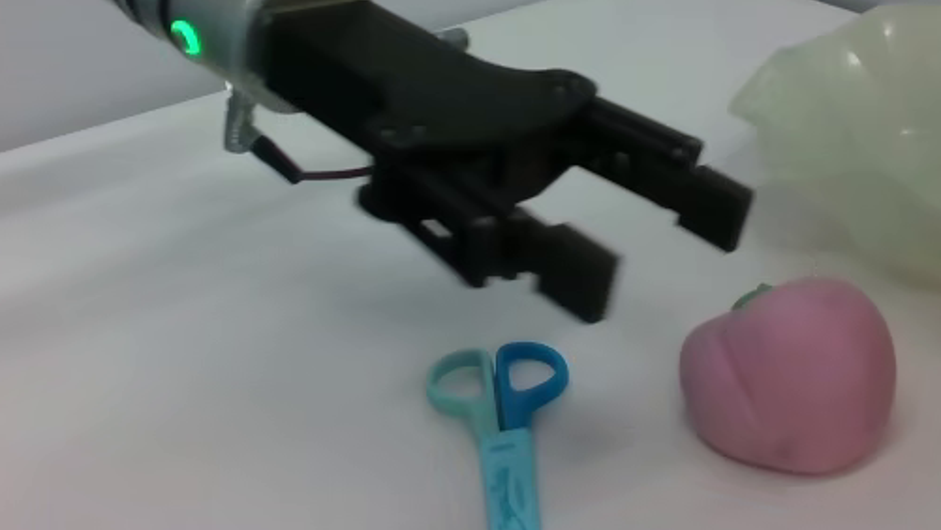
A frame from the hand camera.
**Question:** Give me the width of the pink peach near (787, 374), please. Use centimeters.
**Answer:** Around 6.5 centimeters

